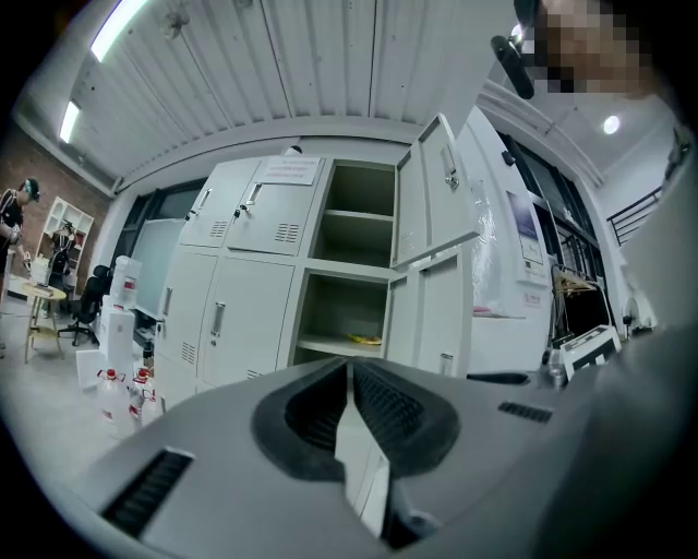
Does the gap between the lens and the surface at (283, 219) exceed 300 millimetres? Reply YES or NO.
YES
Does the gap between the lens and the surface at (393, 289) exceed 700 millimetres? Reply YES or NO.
NO
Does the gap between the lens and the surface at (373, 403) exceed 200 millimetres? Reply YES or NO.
NO
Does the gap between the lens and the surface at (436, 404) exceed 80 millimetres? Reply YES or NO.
NO
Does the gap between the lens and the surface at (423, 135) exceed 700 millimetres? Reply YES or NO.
NO
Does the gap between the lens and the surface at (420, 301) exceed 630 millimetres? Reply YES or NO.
NO
